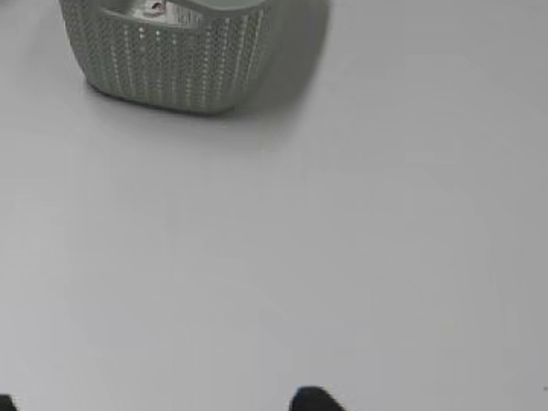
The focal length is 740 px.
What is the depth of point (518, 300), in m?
0.417
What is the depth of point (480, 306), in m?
0.414
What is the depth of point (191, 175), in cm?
47.7
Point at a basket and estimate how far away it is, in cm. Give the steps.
Pixel: (169, 32)
Edge pixels: (69, 35), (277, 35)
Apparent size = 277 − 69 = 208 px
True size ≈ 13.6 cm
Depth = focal length × true size / apparent size = 740 × 13.6 / 208 = 48.4 cm
